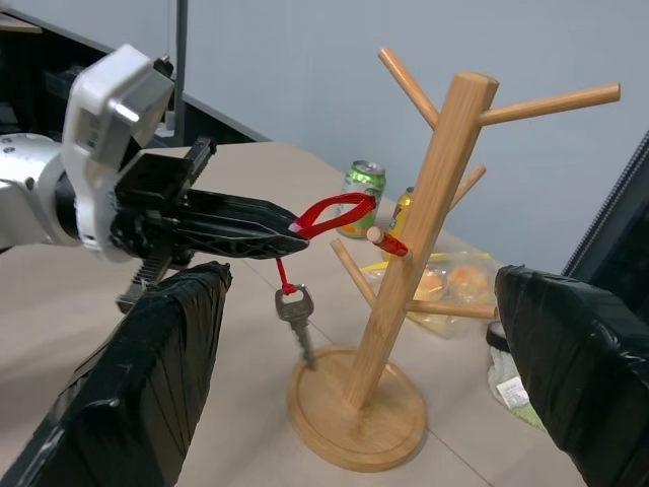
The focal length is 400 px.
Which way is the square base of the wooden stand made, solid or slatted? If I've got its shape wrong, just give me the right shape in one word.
Round
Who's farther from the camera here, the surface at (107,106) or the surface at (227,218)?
The surface at (227,218)
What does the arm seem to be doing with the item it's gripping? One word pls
Hanging
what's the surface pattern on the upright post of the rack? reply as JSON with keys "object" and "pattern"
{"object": "upright post", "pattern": "wood grain"}
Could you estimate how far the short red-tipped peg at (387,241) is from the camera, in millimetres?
~241 millimeters
